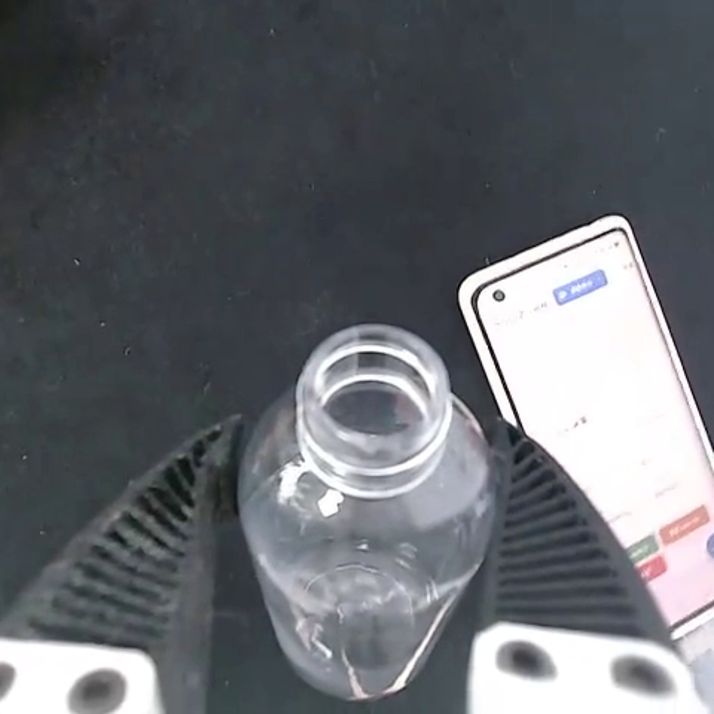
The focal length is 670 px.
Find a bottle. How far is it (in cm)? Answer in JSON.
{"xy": [365, 476], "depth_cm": 10.5}
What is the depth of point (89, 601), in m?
0.088
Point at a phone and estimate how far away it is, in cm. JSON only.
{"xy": [570, 335], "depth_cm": 25.3}
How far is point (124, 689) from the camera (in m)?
0.075
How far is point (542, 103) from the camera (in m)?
0.255
